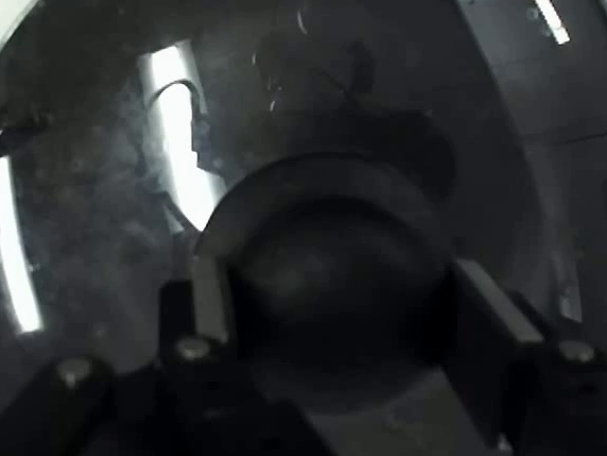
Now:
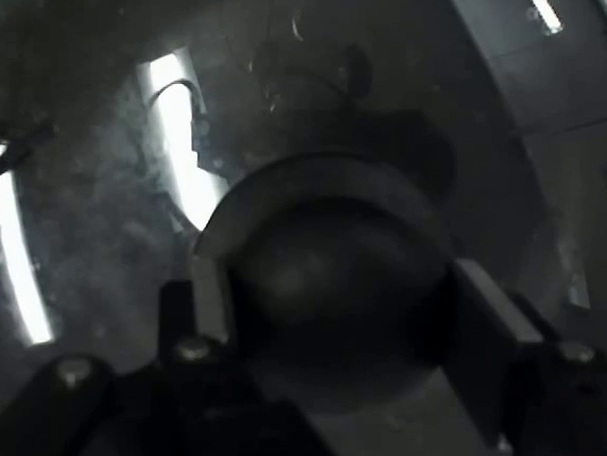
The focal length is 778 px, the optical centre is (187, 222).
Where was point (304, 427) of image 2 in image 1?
on the gripper
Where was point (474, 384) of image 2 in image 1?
on the gripper
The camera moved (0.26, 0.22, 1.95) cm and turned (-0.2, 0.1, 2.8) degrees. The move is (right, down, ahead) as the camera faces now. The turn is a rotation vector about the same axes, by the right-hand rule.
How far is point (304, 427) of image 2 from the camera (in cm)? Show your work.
In image 1: it moves with the camera, so can't triangulate
Depth by eye ≈ 9.9 cm
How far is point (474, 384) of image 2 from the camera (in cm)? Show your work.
In image 1: it moves with the camera, so can't triangulate
Depth by eye ≈ 14.9 cm
